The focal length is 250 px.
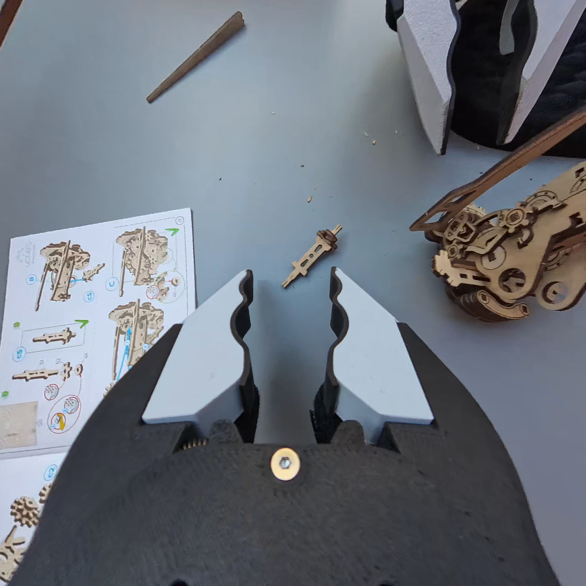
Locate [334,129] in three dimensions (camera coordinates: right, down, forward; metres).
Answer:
(0.030, -0.121, 0.182)

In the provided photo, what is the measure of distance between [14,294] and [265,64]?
0.260m

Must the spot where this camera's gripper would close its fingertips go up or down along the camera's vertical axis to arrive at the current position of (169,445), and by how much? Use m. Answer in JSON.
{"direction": "down", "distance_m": 0.050}

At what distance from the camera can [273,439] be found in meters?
0.146

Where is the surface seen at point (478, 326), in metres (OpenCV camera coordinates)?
(0.112, 0.020, 0.148)

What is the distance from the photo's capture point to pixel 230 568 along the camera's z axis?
0.038m

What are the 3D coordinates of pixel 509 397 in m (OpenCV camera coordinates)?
(0.123, 0.059, 0.140)

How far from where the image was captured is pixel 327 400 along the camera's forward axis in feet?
0.254

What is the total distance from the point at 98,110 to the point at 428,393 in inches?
11.81

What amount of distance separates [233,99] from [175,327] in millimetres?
196

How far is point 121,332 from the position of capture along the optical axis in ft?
0.541

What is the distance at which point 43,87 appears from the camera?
0.702 feet

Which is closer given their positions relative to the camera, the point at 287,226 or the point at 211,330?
the point at 211,330

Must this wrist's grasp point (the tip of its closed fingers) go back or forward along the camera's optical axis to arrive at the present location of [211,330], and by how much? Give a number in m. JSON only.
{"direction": "back", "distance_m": 0.063}

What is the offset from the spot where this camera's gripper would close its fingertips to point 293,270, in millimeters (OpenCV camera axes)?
(1, -1, 12)

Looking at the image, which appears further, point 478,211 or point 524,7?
point 478,211

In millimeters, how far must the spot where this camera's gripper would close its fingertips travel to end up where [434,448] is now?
114

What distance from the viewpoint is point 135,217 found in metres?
0.182

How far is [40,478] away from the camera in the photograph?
14.7cm

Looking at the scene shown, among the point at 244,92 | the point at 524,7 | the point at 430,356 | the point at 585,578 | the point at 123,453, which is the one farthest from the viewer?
the point at 244,92

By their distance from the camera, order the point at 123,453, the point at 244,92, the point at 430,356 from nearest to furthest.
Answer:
the point at 123,453
the point at 430,356
the point at 244,92

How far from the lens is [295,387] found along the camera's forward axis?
0.150 m

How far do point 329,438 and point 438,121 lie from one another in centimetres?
18.2

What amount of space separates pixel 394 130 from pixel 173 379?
20.9 centimetres

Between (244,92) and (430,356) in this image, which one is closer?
(430,356)

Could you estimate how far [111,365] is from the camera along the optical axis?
0.160 meters

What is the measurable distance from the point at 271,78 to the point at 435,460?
255mm
